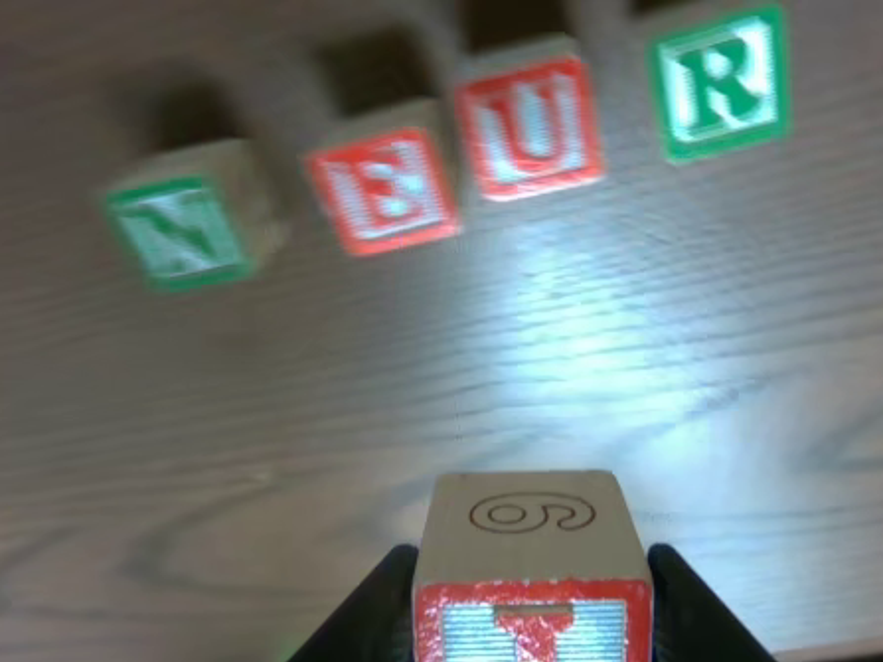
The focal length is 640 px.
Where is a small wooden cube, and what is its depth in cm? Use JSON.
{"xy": [190, 206], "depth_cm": 16.3}
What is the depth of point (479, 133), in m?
0.151
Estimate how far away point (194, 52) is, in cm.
17.0
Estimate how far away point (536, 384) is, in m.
0.233
